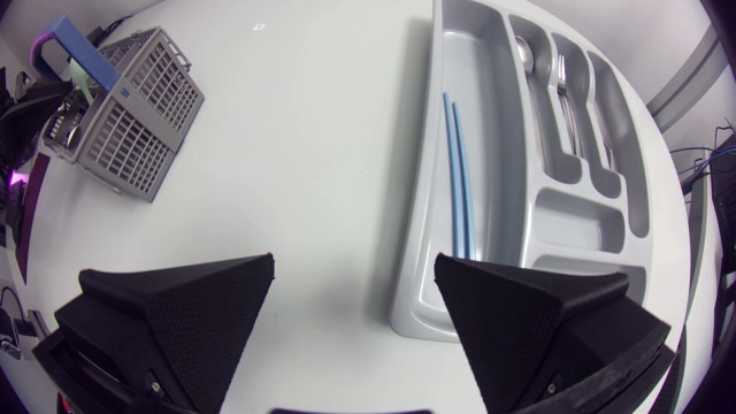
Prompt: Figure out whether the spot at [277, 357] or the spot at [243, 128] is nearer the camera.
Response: Out of the spot at [243, 128] and the spot at [277, 357], closest to the camera is the spot at [277, 357].

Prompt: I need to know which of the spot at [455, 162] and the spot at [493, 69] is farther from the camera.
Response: Comparing the spot at [493, 69] and the spot at [455, 162], the more distant object is the spot at [493, 69].

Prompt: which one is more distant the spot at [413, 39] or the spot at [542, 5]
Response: When the spot at [413, 39] and the spot at [542, 5] are compared by camera distance, the farther is the spot at [542, 5].

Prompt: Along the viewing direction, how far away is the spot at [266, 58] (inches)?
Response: From the viewpoint of this photo, the spot at [266, 58] is 11.0 inches away.

